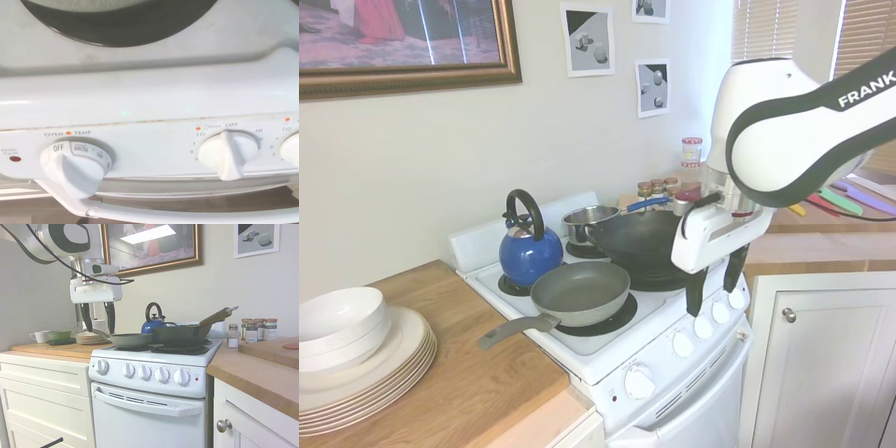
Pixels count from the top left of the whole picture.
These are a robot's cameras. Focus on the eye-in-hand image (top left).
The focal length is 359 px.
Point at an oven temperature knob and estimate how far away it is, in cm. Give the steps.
Pixel: (72, 165)
Endpoints: (59, 183), (92, 144)
Apparent size = √((92 − 59)² + (183 − 144)²) = 51 px
Real size ≈ 4.1 cm
Depth = focal length × real size ÷ apparent size = 359 × 4.1 ÷ 51 = 28.9 cm
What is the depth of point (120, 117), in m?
0.27
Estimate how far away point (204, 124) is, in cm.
28.6
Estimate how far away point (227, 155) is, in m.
0.29
